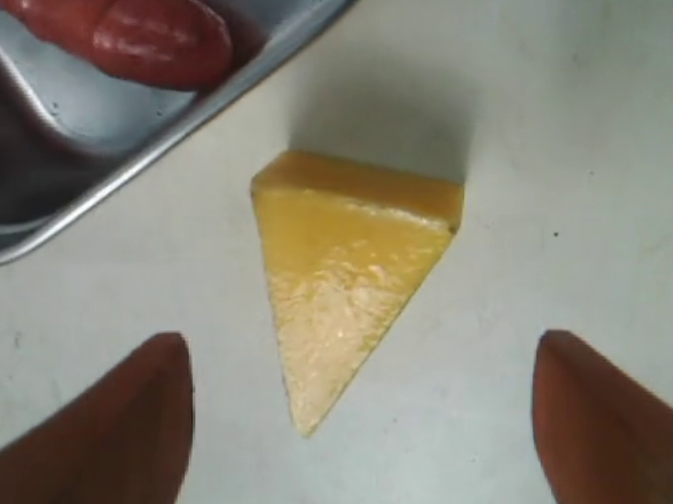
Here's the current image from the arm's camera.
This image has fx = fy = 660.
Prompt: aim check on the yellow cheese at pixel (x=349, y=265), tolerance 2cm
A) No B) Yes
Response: B

